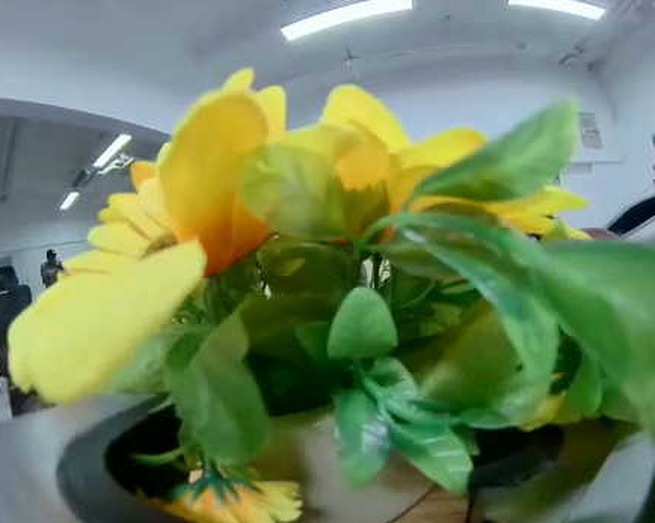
the spot at (438, 86) distance from lens: 2.46 m.
closest between the spot at (427, 77) and the spot at (156, 113): The spot at (156, 113).
d(the spot at (427, 77), the spot at (183, 82)): 3.03 m.
the spot at (183, 82)-the spot at (302, 113) closer to camera: The spot at (183, 82).
estimated depth of the spot at (145, 97): 1.46 m.
point-to-point distance the spot at (438, 86)–the spot at (156, 113): 3.33 m.
